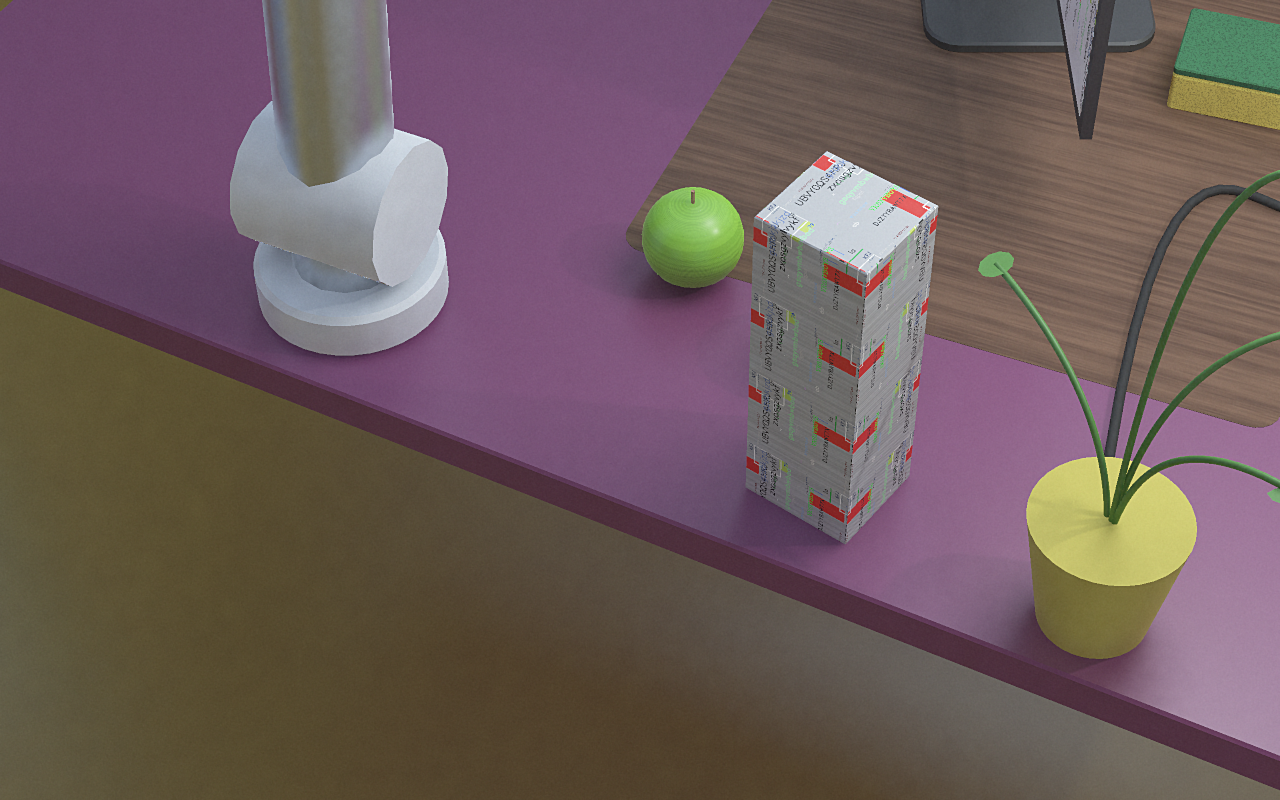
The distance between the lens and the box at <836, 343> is 130 centimetres.
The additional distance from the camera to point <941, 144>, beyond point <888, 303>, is 37 centimetres.
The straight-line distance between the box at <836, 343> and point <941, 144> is 40 centimetres.
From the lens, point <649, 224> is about 154 centimetres away.
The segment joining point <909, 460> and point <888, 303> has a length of 17 centimetres.
